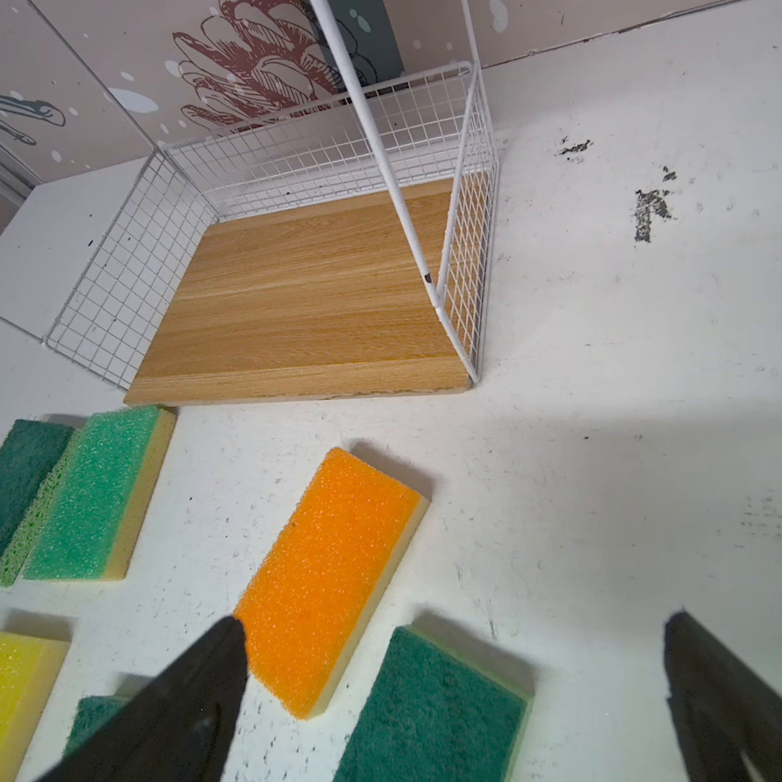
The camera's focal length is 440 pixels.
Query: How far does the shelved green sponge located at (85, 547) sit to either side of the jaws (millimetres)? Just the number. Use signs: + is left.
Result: 247
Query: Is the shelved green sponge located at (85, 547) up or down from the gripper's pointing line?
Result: down
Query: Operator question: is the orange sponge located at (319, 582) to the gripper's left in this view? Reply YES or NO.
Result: YES
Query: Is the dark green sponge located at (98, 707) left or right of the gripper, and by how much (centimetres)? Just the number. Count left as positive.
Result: 19.7
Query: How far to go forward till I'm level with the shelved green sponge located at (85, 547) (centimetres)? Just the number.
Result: 16.0
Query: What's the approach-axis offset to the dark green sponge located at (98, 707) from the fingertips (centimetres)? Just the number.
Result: 8.3
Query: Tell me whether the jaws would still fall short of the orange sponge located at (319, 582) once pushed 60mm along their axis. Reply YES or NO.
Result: YES
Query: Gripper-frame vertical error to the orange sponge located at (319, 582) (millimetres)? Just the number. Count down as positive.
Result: 113
